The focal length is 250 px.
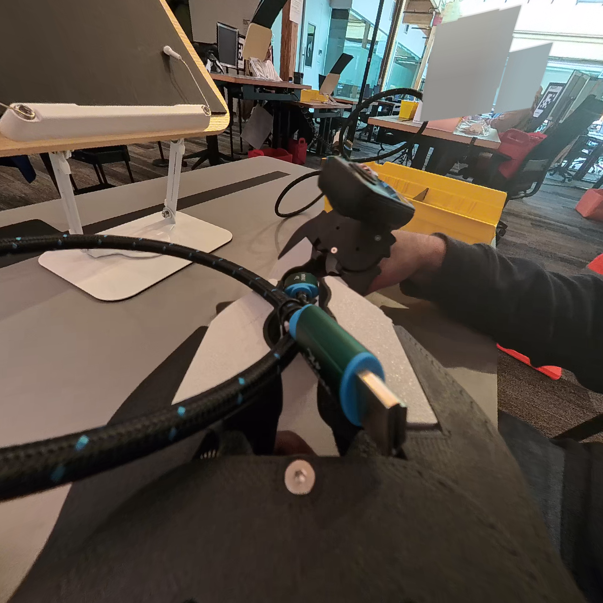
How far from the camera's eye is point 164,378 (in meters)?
0.073

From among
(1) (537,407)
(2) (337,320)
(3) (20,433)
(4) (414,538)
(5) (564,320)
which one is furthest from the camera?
(1) (537,407)

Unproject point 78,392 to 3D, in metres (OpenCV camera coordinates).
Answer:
(-0.191, 0.078, 0.217)

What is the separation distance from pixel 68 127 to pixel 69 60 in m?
0.080

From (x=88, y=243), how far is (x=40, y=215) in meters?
0.484

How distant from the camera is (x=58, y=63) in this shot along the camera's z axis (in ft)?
0.763

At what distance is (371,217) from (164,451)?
0.188 meters

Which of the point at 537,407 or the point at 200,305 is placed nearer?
the point at 200,305

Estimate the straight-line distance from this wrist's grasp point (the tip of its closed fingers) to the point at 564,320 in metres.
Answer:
0.306

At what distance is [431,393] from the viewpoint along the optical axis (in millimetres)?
69

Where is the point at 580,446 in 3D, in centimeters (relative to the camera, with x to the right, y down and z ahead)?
(29.1, 15.1, 26.4)

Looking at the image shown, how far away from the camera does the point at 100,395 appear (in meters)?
0.217

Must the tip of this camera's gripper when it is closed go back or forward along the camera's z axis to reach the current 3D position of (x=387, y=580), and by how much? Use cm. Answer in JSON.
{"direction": "back", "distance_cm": 10.5}

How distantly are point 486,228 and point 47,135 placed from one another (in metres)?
0.485

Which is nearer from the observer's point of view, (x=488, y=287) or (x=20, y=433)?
(x=20, y=433)

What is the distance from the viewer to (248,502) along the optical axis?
0.150 ft

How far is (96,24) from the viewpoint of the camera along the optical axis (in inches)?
10.60

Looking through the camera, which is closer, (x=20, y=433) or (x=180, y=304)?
(x=20, y=433)

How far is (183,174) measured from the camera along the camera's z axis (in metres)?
0.662

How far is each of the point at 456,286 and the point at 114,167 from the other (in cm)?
345.3

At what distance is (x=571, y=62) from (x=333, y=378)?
24.801 feet

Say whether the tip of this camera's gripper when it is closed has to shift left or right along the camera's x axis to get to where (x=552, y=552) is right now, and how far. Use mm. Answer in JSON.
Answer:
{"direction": "right", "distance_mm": 43}

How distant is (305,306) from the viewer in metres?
0.082

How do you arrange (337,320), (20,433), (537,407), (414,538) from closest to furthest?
(414,538), (337,320), (20,433), (537,407)

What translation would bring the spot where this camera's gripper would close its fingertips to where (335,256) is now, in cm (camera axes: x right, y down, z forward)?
(3.3, -3.4, 10.7)

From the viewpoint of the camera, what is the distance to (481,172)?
2.056m

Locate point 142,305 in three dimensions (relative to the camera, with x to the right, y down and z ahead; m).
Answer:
(-0.189, 0.004, 0.301)
